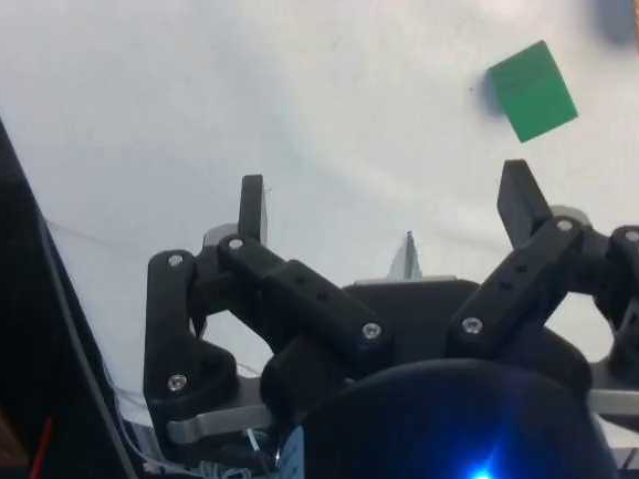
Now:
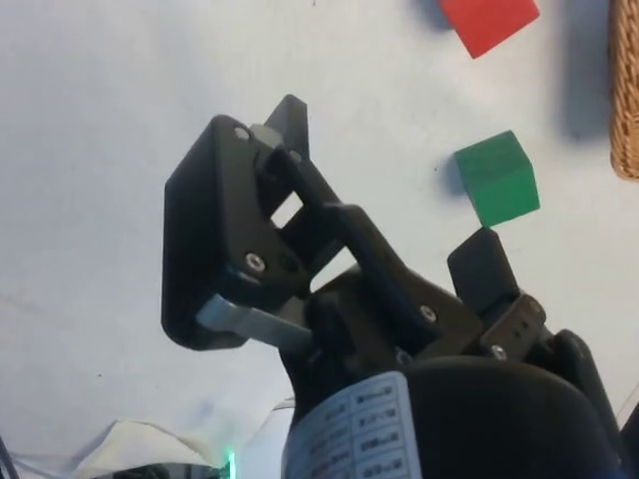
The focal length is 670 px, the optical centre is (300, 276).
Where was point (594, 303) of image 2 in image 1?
out of view
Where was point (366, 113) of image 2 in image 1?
[388, 37]
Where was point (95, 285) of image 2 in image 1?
[169, 229]
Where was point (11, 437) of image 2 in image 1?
[121, 376]
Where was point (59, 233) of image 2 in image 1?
[130, 181]
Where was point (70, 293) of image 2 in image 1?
[149, 237]
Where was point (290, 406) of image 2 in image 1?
hidden
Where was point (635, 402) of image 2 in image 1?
out of view
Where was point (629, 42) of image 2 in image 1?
out of view
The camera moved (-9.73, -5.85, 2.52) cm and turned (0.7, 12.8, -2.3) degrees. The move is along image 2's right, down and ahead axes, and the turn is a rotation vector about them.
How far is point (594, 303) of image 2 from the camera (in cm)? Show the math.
Same point in image 1: out of view, so can't triangulate
Estimated depth: about 73.3 cm
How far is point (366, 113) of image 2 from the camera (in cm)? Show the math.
Same point in image 1: (388, 37)
Lens distortion: small
Corrected for the turn = (388, 37) rotated by (-0.7, -12.8, 2.3) degrees = (247, 48)
Shift in x = 247 - 366 = -119 px
Pixels from centre = 247 - 300 = -53 px
Depth = (focal length * move right - pixels from centre * move ahead) / shift = (670 * (-9.73) - (-53) * 2.52) / (-119) = (-6519.1 - (-133.56)) / (-119) = -6385.54 / (-119) = 53.7 cm
